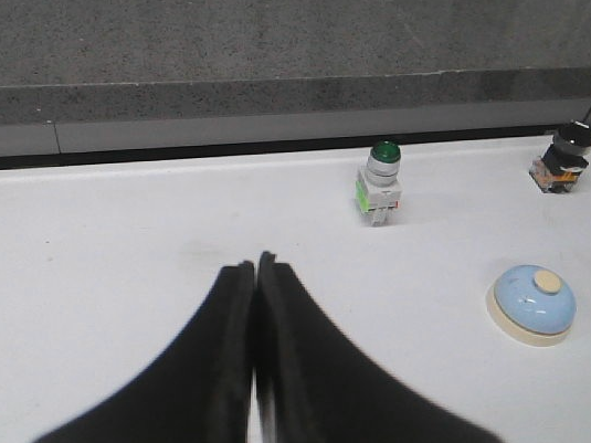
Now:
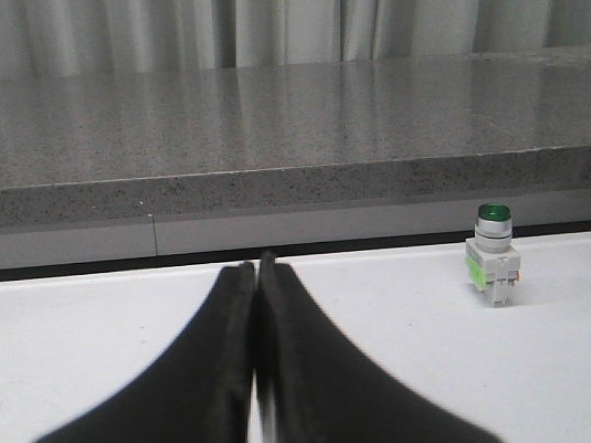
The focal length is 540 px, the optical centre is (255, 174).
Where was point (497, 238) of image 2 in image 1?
[385, 175]
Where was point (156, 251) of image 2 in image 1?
[59, 150]
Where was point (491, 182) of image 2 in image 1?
[393, 100]
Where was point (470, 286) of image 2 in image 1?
[355, 202]
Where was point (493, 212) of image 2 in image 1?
[385, 154]
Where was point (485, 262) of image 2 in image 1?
[370, 195]
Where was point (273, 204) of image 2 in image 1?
[180, 115]
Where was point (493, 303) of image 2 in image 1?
[372, 223]
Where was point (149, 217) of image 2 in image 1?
[48, 123]
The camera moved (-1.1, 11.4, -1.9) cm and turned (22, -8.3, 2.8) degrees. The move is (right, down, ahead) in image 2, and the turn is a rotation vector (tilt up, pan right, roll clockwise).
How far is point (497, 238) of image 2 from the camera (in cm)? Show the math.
Same point in image 1: (385, 175)
Lens distortion: small
Without the rotation = (385, 175) rotated by (-22, 8.3, -2.8) degrees = (492, 390)
Shift in y = 390 - 238 = 152 px
Pixels from centre = 390 - 174 = 216 px
Depth = (focal length * move down - pixels from centre * move ahead) / shift = (540 * 11.4 - 216 * (-1.9)) / 152 = (6156 - (-410.4)) / 152 = 6566.4 / 152 = 43.2 cm
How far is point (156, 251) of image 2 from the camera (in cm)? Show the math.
Same point in image 1: (59, 150)
Lens distortion: small
Without the rotation = (59, 150) rotated by (-22, 8.3, -2.8) degrees = (140, 370)
Shift in y = 370 - 251 = 119 px
Pixels from centre = 370 - 174 = 196 px
Depth = (focal length * move down - pixels from centre * move ahead) / shift = (540 * 11.4 - 196 * (-1.9)) / 119 = (6156 - (-372.4)) / 119 = 6528.4 / 119 = 54.9 cm
